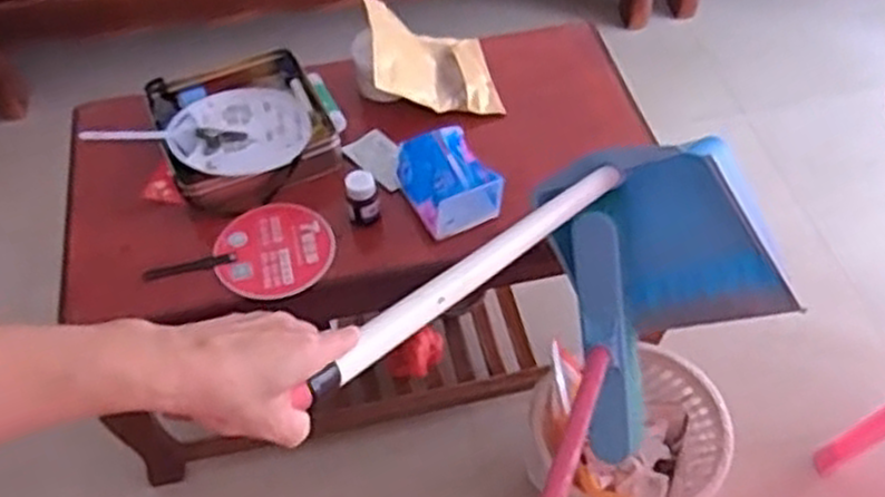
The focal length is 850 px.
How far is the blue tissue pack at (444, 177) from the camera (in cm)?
115.3
